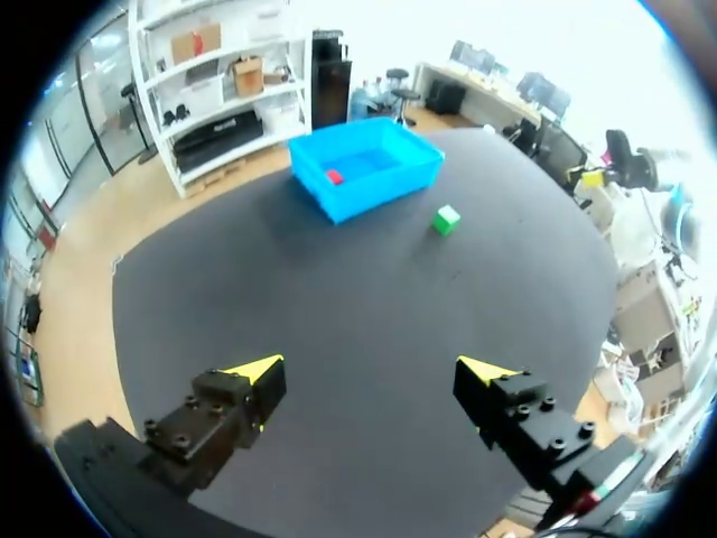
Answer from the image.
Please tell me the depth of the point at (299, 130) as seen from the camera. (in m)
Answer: Looks like 1.56 metres.
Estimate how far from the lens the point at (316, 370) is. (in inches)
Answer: Maybe 10 inches.
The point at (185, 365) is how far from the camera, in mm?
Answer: The point at (185, 365) sits about 212 millimetres away.
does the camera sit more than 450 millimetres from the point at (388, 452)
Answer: no
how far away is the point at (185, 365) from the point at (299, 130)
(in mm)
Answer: Just about 1867 millimetres.
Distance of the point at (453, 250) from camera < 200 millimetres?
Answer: no
